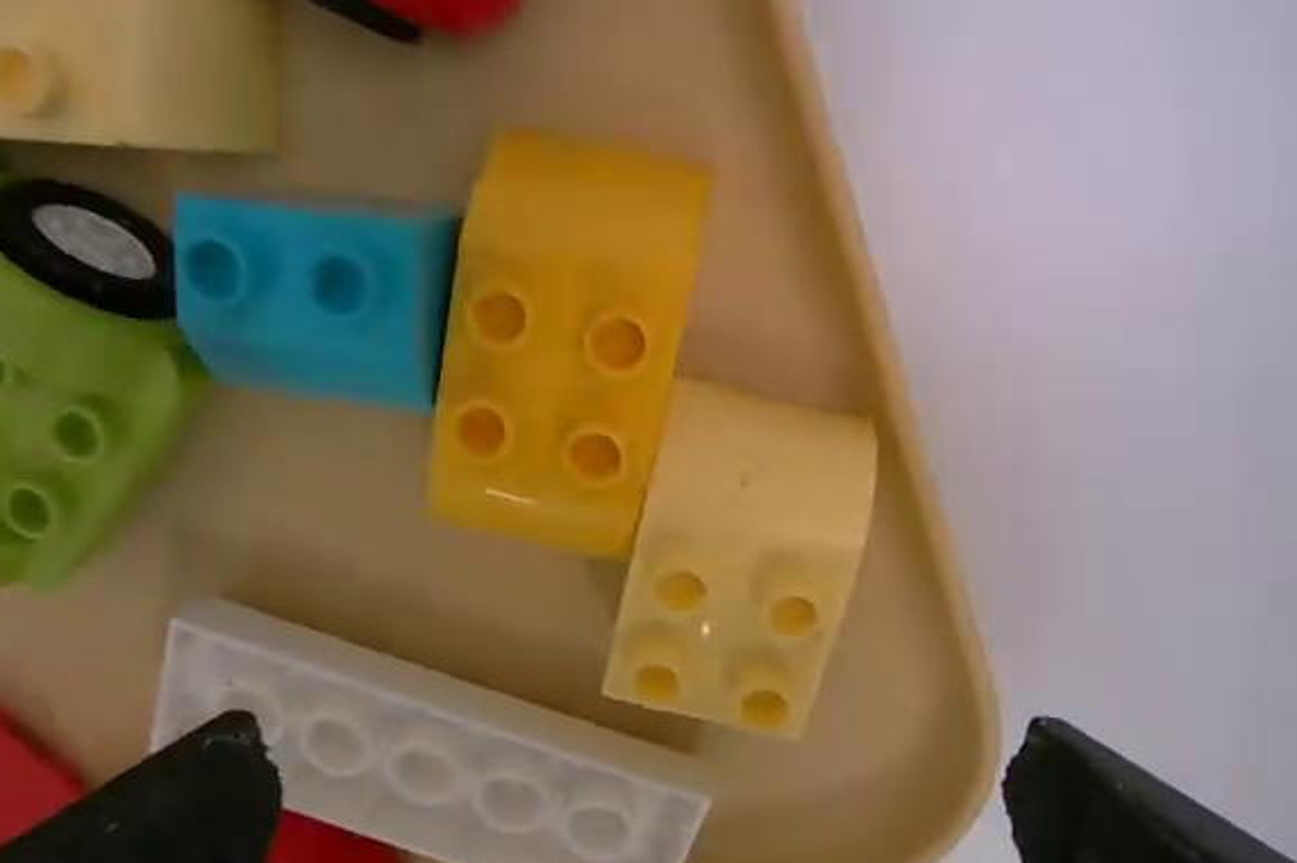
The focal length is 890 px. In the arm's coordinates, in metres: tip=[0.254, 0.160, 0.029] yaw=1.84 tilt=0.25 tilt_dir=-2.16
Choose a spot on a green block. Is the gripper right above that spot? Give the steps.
Green block: pixel (35, 403)
Where the gripper would land: (677, 618)
Gap right in the picture ≈ -0.096 m
Gap up in the picture ≈ 0.029 m
Picture right, in the arm's axes = (cos(yaw), sin(yaw)) = (cos(1.84), sin(1.84)) = (-0.266, 0.964)
Picture up, in the arm's axes = (-sin(yaw), cos(yaw)) = (-0.964, -0.266)
Move = gap right × picture right + gap up × picture up = -0.096 × (-0.266, 0.964) + 0.029 × (-0.964, -0.266) = (-0.002, -0.100) m
Goal = tip + move = (0.254, 0.160) + (-0.002, -0.100) = (0.252, 0.060) m
Length of the move = √((-0.002)² + (-0.100)²) = 0.100 m
Lined up (within 0.02 m)? 0.100 ≥ 0.02, so no
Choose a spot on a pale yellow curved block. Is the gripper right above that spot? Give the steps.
Pale yellow curved block: pixel (762, 491)
Where the gripper would land: (677, 618)
Gap right in the picture ≈ 0.011 m
Gap up in the picture ≈ 0.019 m
Picture right, in the arm's axes = (cos(yaw), sin(yaw)) = (cos(1.84), sin(1.84)) = (-0.266, 0.964)
Picture up, in the arm's axes = (-sin(yaw), cos(yaw)) = (-0.964, -0.266)
Move = gap right × picture right + gap up × picture up = 0.011 × (-0.266, 0.964) + 0.019 × (-0.964, -0.266) = (-0.021, 0.006) m
Goal = tip + move = (0.254, 0.160) + (-0.021, 0.006) = (0.233, 0.166) m
Length of the move = √((-0.021)² + 0.006²) = 0.022 m
Lined up (within 0.02 m)? 0.022 ≥ 0.02, so no
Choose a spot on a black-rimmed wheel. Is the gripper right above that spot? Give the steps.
Black-rimmed wheel: pixel (85, 244)
Where the gripper would land: (677, 618)
Gap right in the picture ≈ -0.088 m
Gap up in the picture ≈ 0.052 m
Picture right, in the arm's axes = (cos(yaw), sin(yaw)) = (cos(1.84), sin(1.84)) = (-0.266, 0.964)
Picture up, in the arm's axes = (-sin(yaw), cos(yaw)) = (-0.964, -0.266)
Move = gap right × picture right + gap up × picture up = -0.088 × (-0.266, 0.964) + 0.052 × (-0.964, -0.266) = (-0.027, -0.099) m
Goal = tip + move = (0.254, 0.160) + (-0.027, -0.099) = (0.227, 0.061) m
Length of the move = √((-0.027)² + (-0.099)²) = 0.103 m
Lined up (within 0.02 m)? 0.103 ≥ 0.02, so no
